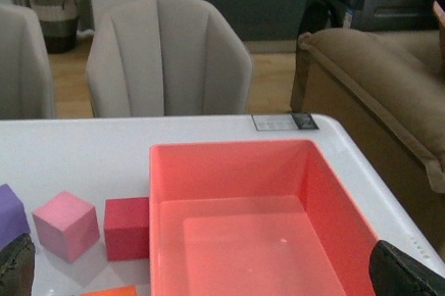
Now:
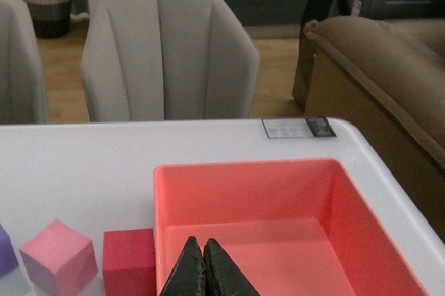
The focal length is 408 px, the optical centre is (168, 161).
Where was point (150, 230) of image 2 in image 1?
[146, 199]
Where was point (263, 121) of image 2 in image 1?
[253, 117]
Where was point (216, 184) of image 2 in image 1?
[205, 161]
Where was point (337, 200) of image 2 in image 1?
[312, 176]
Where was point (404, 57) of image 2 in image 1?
[389, 64]
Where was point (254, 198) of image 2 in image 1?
[239, 175]
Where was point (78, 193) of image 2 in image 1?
[82, 176]
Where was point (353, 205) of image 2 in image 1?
[324, 177]
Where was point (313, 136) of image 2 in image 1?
[298, 129]
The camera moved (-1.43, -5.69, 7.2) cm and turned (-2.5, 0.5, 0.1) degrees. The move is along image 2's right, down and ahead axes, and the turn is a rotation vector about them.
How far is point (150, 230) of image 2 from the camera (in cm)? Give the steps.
Same point in image 1: (146, 199)
Lens distortion: small
With the camera's turn undone = (146, 199) rotated by (2.5, -0.5, -0.1) degrees = (143, 181)
Parallax in y = 181 − 230 = -49 px
Pixels from centre = 181 − 161 = 20 px
Depth = (focal length × move down − pixels from centre × move ahead) ÷ parallax = (408 × (-5.69) − 20 × 7.2) ÷ (-49) = (-2321.52 − 144) ÷ (-49) = -2465.52 ÷ (-49) = 50.3 cm
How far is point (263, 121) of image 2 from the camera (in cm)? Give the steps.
Same point in image 1: (253, 117)
Lens distortion: small
With the camera's turn undone = (253, 117) rotated by (2.5, -0.5, -0.1) degrees = (250, 99)
Parallax in y = 99 − 121 = -22 px
Pixels from centre = 99 − 161 = -62 px
Depth = (focal length × move down − pixels from centre × move ahead) ÷ parallax = (408 × (-5.69) − (-62) × 7.2) ÷ (-22) = (-2321.52 − (-446.4)) ÷ (-22) = -1875.12 ÷ (-22) = 85.2 cm
